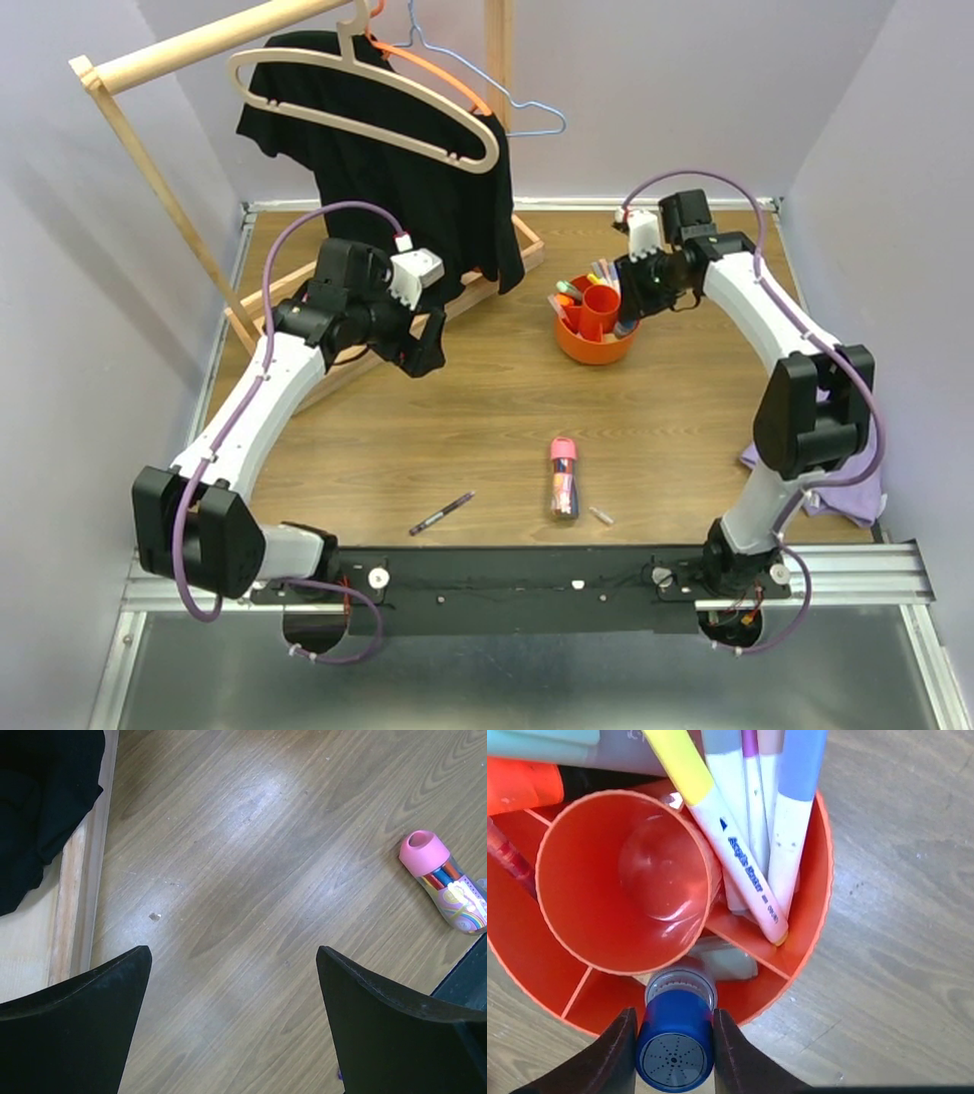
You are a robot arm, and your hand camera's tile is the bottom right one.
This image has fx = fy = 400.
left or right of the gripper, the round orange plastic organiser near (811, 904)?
right

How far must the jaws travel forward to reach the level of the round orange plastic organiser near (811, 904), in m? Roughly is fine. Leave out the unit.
0.05

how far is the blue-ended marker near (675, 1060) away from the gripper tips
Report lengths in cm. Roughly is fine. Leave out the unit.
3

